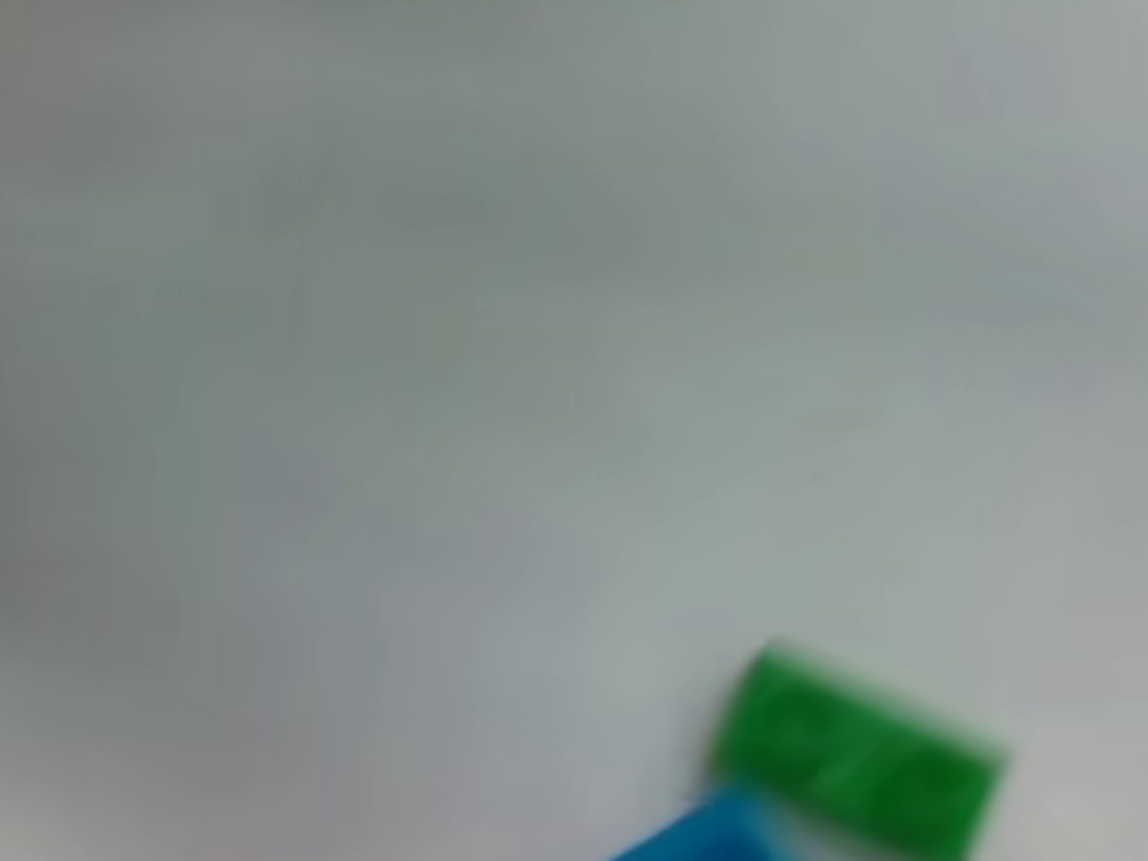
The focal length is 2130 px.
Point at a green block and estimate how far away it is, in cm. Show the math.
Position in the image: (810, 736)
Edges: (731, 704), (980, 817)
Apparent span = √((980 − 731)² + (817 − 704)²) = 273 px
True span ≈ 3.0 cm
Distance from the camera = focal length × true span ÷ apparent span = 2130 × 3.0 ÷ 273 = 23.4 cm
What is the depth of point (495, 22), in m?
0.310
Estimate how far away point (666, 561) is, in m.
0.269
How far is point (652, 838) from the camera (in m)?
0.242
